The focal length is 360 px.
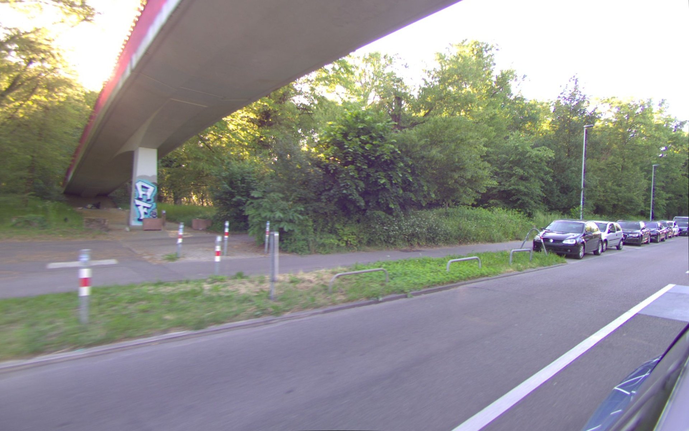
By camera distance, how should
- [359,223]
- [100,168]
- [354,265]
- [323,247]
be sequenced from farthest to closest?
[100,168] > [359,223] > [323,247] > [354,265]

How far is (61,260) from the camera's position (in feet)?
27.1

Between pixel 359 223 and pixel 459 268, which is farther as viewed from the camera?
pixel 359 223

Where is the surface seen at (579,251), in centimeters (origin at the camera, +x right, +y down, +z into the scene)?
(920, 147, 1367)

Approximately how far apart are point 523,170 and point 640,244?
25.8 feet

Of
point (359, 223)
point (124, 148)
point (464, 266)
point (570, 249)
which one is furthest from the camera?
point (124, 148)

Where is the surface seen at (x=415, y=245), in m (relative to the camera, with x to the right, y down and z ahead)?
(3.06, 1.33, 14.40)

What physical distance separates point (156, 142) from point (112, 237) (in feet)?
20.0

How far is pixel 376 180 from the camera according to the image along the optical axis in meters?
12.6

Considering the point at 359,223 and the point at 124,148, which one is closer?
the point at 359,223

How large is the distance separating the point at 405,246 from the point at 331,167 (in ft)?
14.2

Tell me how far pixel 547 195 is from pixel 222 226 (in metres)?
24.3

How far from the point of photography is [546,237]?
14256 mm

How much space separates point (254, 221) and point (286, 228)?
5.00ft

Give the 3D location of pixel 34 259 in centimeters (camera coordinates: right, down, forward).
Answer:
(-701, 107, 816)

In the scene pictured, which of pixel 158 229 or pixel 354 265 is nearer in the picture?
pixel 354 265

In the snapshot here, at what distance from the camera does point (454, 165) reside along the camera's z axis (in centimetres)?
1396

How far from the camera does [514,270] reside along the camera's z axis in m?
9.89

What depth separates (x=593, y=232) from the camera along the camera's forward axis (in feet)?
46.5

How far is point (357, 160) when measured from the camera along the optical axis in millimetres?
12836

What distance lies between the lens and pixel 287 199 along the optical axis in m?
12.1

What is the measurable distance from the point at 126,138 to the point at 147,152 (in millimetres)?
1450

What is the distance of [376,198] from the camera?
12525 mm
